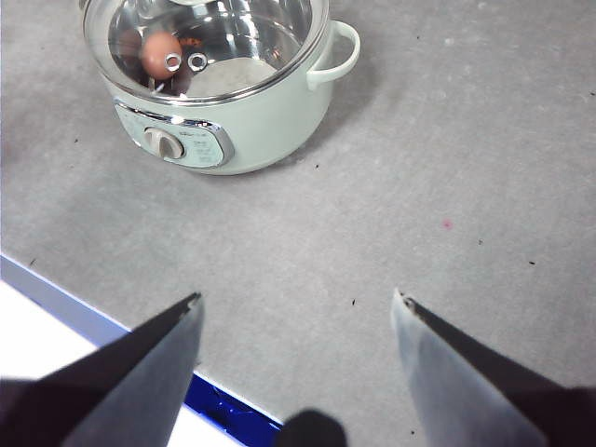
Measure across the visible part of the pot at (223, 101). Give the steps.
Physical span ≈ 21.9 cm
Edges: (107, 88), (331, 88)
Span in pixels = 331 - 107 = 224 px
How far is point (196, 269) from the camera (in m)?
0.44
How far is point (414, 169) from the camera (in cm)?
47.6
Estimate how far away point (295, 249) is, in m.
0.44
